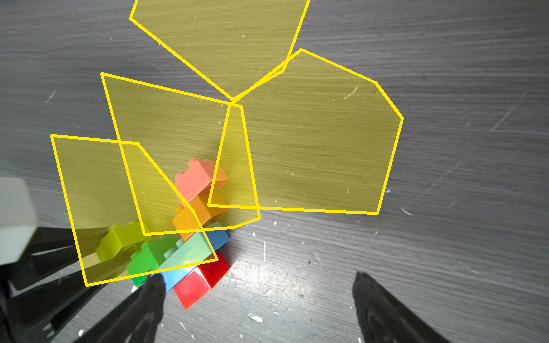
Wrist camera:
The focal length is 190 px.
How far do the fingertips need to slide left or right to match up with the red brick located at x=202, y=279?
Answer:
48 mm left.
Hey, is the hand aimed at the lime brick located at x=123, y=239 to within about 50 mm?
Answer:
No.
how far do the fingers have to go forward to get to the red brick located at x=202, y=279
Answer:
34 mm.
